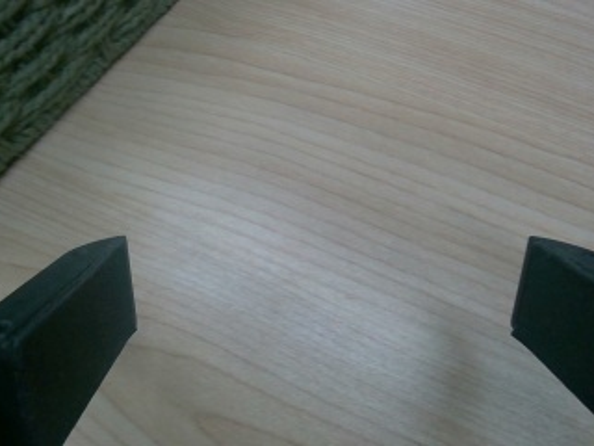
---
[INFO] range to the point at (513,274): 12.5 cm.
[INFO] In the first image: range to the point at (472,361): 11.3 cm.
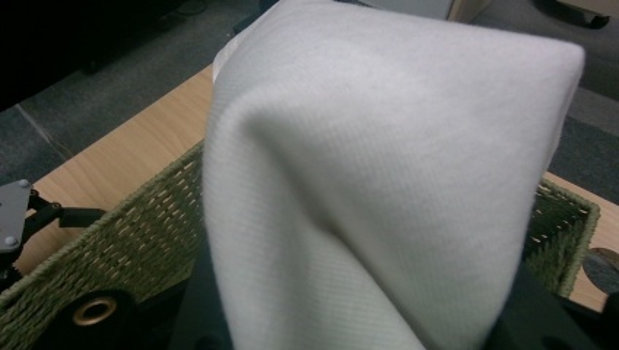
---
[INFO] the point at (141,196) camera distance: 22.5 cm.
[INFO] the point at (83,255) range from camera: 21.1 cm.
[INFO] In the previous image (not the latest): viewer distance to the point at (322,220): 13.2 cm.
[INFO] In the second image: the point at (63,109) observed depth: 131.0 cm.
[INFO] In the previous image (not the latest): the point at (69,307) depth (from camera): 6.4 cm.
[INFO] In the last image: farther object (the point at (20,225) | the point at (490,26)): The point at (490,26).
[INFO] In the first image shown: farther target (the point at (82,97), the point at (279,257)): The point at (82,97).
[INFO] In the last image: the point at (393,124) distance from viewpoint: 4.9 cm.
